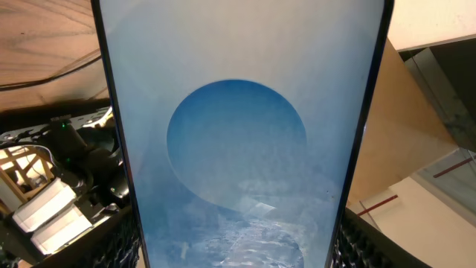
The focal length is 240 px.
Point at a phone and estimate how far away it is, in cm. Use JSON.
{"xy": [242, 77], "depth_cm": 7.2}
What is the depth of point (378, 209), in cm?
284.3
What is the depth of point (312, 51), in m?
0.069
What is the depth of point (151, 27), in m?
0.066
